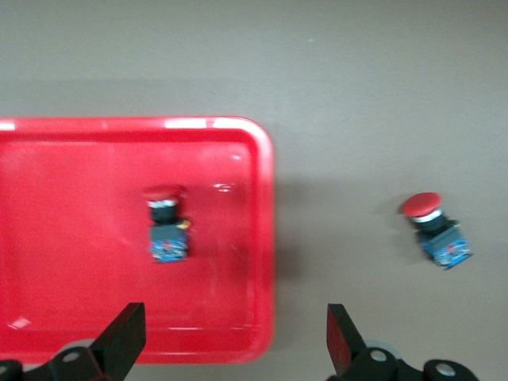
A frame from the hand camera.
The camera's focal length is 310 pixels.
In the wrist image, what vertical offset does the red-capped button at (422, 204) have from the end effector's pointing axis?

Approximately 3.8 cm up.

Is the red tray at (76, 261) positioned less than 40 cm from the arm's fingertips? (yes/no)

yes

To grab the red-capped button at (422, 204), do I steer left or right?

Going by the photo, right.

Is the red-capped button at (422, 204) beyond where the jaws end up after a 9 cm advance along their pointing direction? (yes/no)

yes

